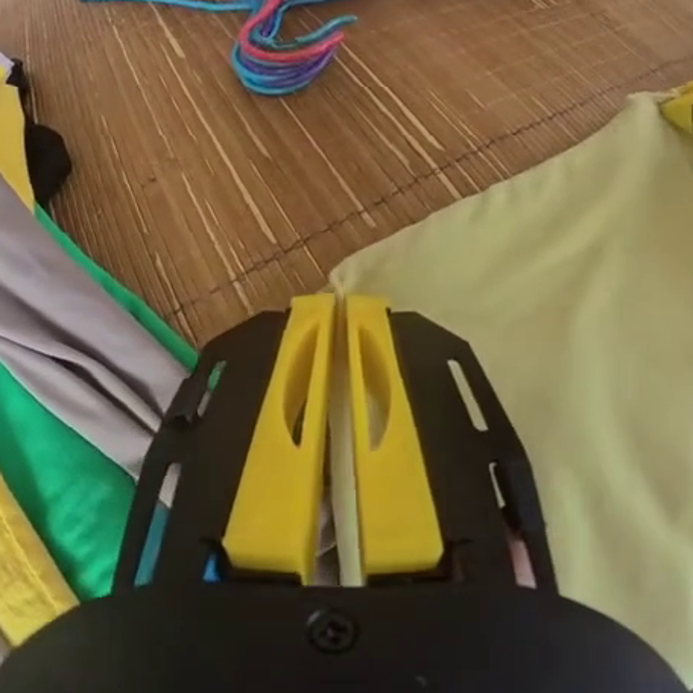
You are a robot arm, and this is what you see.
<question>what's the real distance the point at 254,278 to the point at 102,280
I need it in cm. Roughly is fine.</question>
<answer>9 cm</answer>
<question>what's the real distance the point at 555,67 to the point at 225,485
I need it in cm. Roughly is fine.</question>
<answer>35 cm</answer>
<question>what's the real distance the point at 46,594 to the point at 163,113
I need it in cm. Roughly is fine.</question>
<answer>30 cm</answer>
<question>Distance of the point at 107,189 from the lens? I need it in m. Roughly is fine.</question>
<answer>0.25 m</answer>
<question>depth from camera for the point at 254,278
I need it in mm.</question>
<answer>230 mm</answer>
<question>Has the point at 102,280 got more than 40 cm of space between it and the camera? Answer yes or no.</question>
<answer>no</answer>
